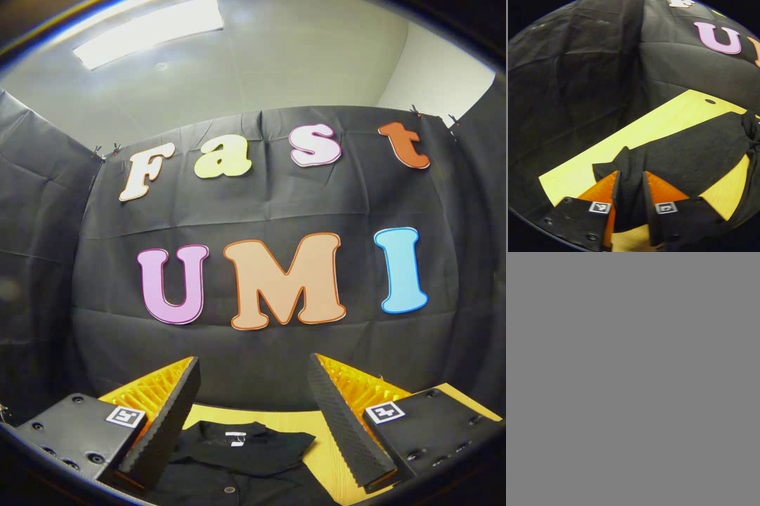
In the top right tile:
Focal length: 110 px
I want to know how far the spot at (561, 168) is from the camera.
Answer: 139 mm
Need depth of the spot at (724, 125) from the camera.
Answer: 238 mm
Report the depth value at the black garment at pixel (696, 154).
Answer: 164 mm
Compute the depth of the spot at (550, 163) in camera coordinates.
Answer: 390 mm
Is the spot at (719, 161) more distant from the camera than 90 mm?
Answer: yes
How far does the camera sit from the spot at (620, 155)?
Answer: 166 mm
